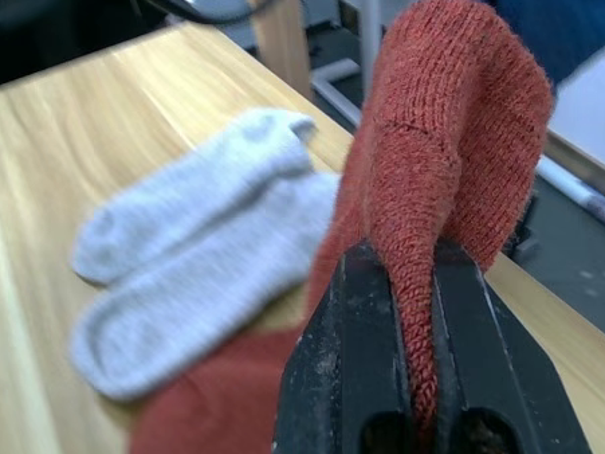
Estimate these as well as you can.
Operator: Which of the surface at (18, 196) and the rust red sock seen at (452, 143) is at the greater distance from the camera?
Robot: the surface at (18, 196)
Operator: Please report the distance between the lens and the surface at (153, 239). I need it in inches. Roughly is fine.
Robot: about 13 inches
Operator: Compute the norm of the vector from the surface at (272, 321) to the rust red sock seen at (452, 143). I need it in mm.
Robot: about 211 millimetres
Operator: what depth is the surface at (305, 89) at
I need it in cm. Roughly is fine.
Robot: about 54 centimetres
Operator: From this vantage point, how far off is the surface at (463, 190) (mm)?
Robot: about 96 millimetres
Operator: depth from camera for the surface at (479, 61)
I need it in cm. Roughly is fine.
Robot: about 9 centimetres
